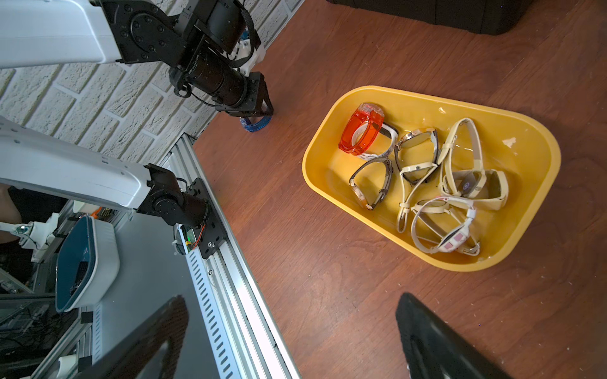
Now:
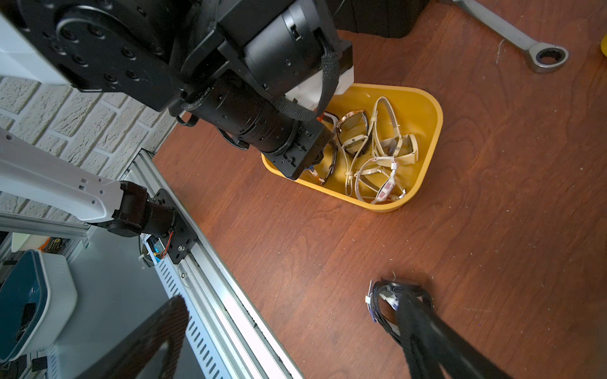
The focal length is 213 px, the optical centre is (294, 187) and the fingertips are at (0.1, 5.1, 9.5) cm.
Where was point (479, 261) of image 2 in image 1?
[579, 362]
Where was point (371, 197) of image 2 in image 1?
[432, 241]
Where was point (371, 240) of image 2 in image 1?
[422, 291]
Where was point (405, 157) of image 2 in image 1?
[488, 201]
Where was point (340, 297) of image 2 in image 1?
[374, 346]
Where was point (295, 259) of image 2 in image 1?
[326, 287]
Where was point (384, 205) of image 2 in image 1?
[454, 266]
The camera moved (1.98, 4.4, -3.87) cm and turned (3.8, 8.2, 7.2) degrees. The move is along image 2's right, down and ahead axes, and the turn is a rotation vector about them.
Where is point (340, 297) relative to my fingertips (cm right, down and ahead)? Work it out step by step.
In image 1: (374, 346)
Lens distortion: small
Without the rotation = (374, 346) rotated by (-3.8, -8.2, -7.2) degrees = (364, 351)
Disparity in y = 351 - 297 = 54 px
Pixels from centre = 351 - 187 = 164 px
Depth = (focal length * move down - pixels from centre * move ahead) / disparity = (213 * 4.4 - 164 * (-3.87)) / 54 = (937.2 - (-634.68)) / 54 = 1571.88 / 54 = 29.1 cm
Right of the camera ≈ 6.2 cm
Down from the camera ≈ 14.0 cm
From the fingertips = (right, down, depth) - fingertips = (6.2, 14.0, 29.1) - (0.1, 5.1, 9.5) = (6.1, 8.9, 19.6) cm
Between the fingers? no
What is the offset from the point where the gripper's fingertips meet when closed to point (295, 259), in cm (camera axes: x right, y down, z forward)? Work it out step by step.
In image 1: (326, 287)
Lens distortion: small
Without the rotation = (326, 287) rotated by (-3.8, -8.2, -7.2) degrees = (309, 300)
Disparity in y = 300 - 259 = 41 px
Pixels from centre = 300 - 187 = 113 px
Depth = (focal length * move down - pixels from centre * move ahead) / disparity = (213 * 4.4 - 113 * (-3.87)) / 41 = (937.2 - (-437.31)) / 41 = 1374.51 / 41 = 33.5 cm
Right of the camera ≈ 0.1 cm
Down from the camera ≈ 10.6 cm
From the fingertips = (right, down, depth) - fingertips = (0.1, 10.6, 33.5) - (0.1, 5.1, 9.5) = (0.0, 5.5, 24.0) cm
Between the fingers? no
